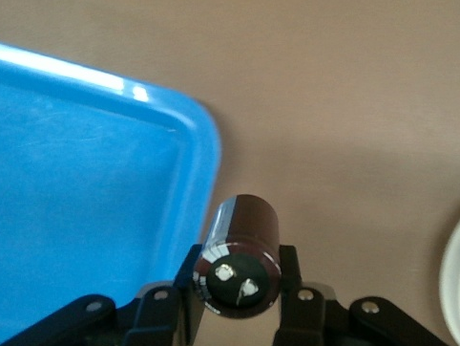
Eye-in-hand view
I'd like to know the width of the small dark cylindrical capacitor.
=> 2.6 cm.
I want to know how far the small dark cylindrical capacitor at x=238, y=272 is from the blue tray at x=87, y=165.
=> 16.3 cm.
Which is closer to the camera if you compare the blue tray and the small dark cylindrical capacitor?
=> The small dark cylindrical capacitor.
